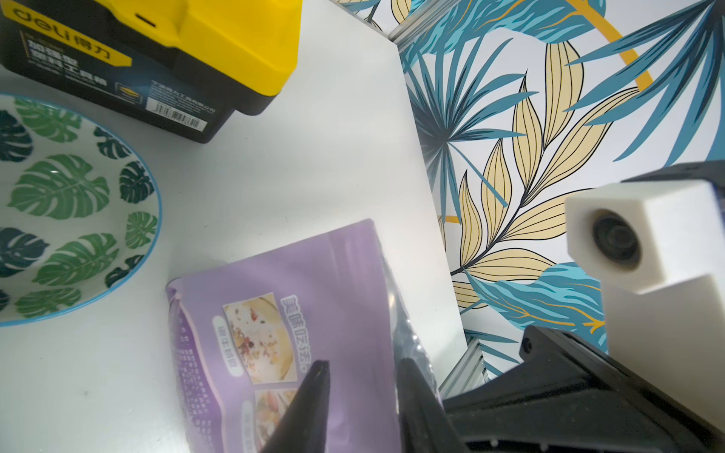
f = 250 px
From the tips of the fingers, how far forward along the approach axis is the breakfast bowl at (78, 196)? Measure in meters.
0.115 meters
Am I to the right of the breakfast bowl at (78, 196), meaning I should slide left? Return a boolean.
true
